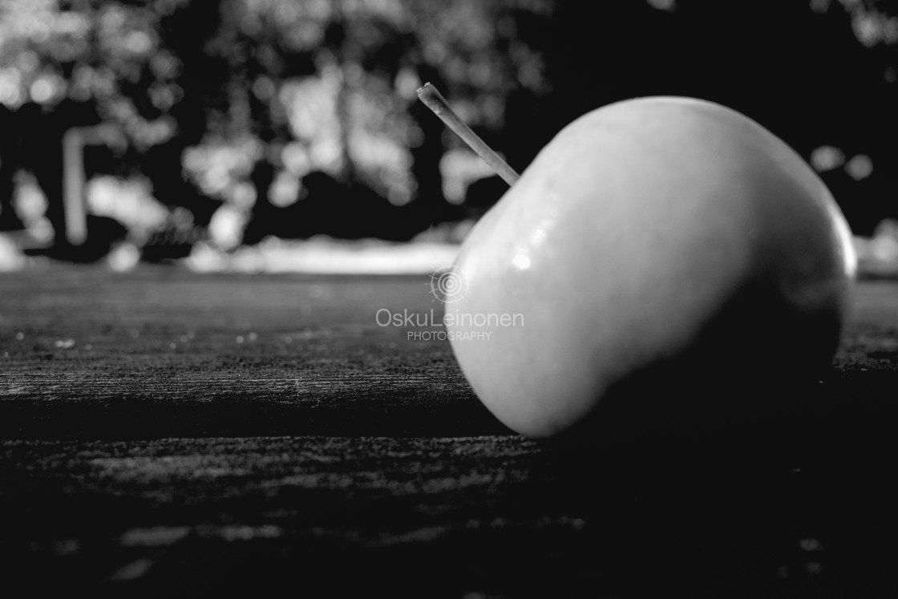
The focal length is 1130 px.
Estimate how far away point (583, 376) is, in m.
0.186
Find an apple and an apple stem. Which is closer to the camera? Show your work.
Apple: at (650, 266), depth ≈ 18.0 cm
Apple stem: at (465, 132), depth ≈ 23.3 cm
Depths: 18.0 < 23.3
Closer: apple
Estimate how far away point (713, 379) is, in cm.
18.3
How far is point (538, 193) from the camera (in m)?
0.191
